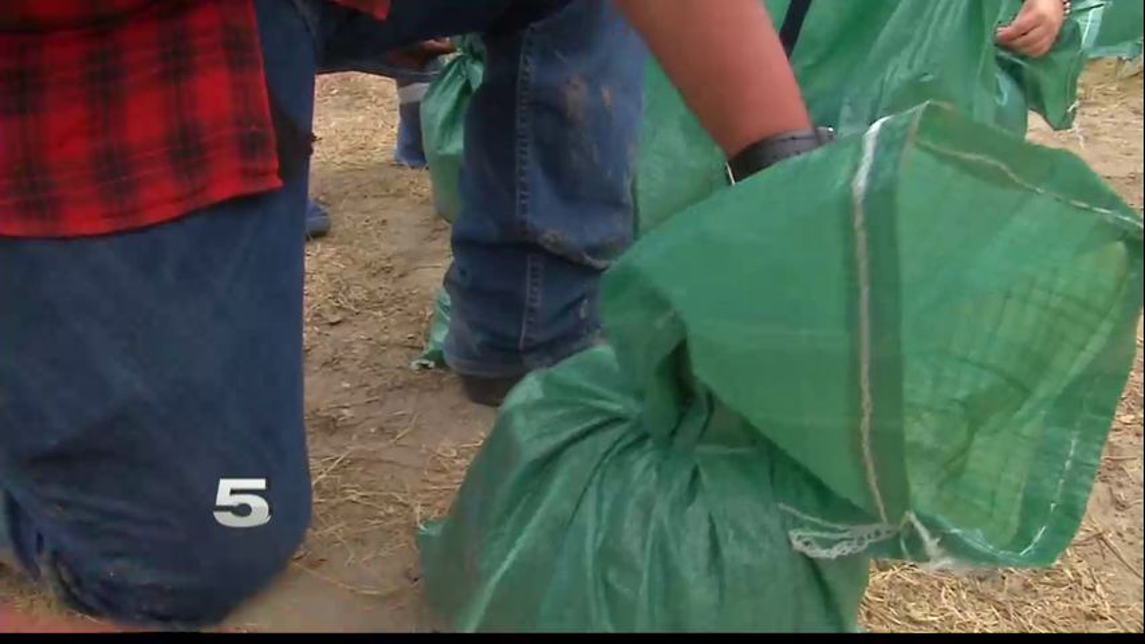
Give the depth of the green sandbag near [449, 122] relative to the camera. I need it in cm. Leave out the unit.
300.2
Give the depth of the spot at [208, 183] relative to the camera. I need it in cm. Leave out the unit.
216.0
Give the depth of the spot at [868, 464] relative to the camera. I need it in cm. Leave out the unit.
185.8
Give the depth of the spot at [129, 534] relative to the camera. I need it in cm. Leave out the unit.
225.4
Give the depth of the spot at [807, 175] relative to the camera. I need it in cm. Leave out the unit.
184.0
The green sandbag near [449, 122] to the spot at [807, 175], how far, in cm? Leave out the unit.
124.7
